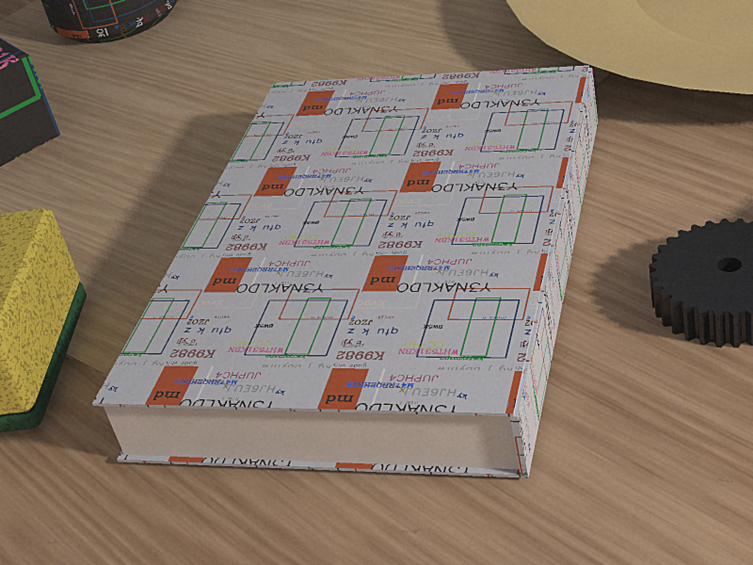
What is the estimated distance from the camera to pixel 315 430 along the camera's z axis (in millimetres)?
351

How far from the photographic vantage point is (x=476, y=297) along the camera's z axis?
36.7 cm

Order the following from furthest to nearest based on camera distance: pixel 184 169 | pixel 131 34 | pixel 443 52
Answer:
pixel 131 34
pixel 443 52
pixel 184 169

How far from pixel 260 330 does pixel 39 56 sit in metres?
0.293

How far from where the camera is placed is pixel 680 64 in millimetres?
465

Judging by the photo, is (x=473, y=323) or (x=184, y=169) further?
(x=184, y=169)

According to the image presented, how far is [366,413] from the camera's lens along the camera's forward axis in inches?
13.48

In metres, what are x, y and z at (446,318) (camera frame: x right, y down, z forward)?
(0.019, 0.010, 0.362)

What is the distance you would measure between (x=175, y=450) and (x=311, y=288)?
6.1 centimetres

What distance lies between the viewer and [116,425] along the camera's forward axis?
369mm

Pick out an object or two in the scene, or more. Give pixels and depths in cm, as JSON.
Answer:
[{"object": "book", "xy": [369, 282], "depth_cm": 38.2}]

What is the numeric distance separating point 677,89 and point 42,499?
0.268 metres

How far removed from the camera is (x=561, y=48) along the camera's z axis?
48.1cm

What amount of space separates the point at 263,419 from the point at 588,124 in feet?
0.551

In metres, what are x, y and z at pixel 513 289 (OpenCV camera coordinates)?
(0.038, 0.002, 0.366)

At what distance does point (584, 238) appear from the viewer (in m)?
0.420

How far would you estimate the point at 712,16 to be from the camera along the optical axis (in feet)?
1.665
